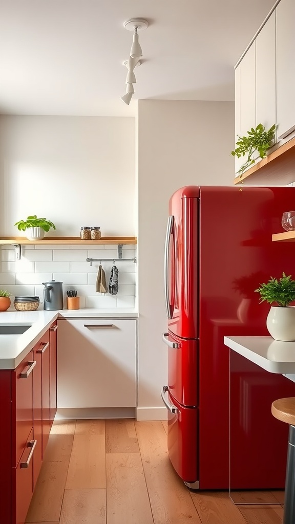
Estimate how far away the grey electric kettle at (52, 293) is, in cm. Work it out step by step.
Edges: (52, 280), (52, 310)
Actual size ≈ 25.4 cm
Apparent size = 310 - 280 = 30 px
Focal length ≈ 490 px
Depth = focal length * actual size / apparent size = 490 * 25.4 / 30 = 414.9 cm
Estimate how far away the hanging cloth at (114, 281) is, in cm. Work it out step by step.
Edges: (113, 264), (113, 295)
Actual size ≈ 27.1 cm
Apparent size = 295 - 264 = 31 px
Depth = focal length * actual size / apparent size = 490 * 27.1 / 31 = 428.4 cm
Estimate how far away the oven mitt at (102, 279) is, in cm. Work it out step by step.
Edges: (101, 265), (101, 293)
Actual size ≈ 24.8 cm
Apparent size = 293 - 265 = 28 px
Depth = focal length * actual size / apparent size = 490 * 24.8 / 28 = 434.0 cm
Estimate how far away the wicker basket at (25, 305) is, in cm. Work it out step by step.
Edges: (13, 306), (39, 305)
Actual size ≈ 21.3 cm
Apparent size = sqrt((39 - 13)^2 + (306 - 305)^2) = 26 px
Depth = focal length * actual size / apparent size = 490 * 21.3 / 26 = 401.4 cm
